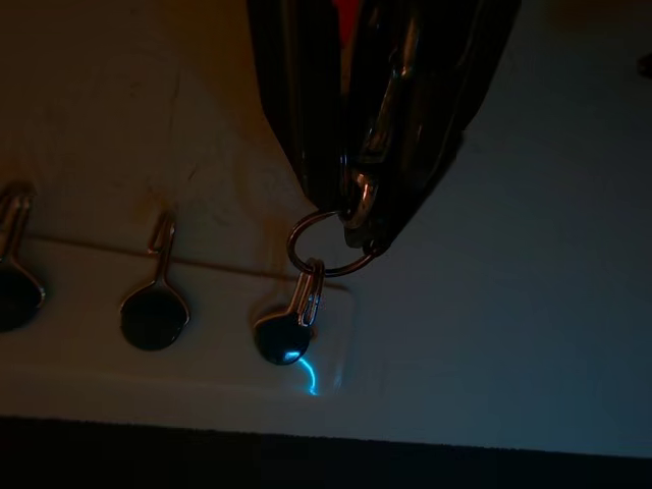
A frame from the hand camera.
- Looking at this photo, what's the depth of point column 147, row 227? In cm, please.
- 14.1 cm
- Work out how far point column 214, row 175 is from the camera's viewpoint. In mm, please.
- 142 mm
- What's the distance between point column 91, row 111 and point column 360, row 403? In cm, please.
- 15.3 cm
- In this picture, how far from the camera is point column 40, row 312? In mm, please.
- 138 mm
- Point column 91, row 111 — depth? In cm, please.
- 12.9 cm
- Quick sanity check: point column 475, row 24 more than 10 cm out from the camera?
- No
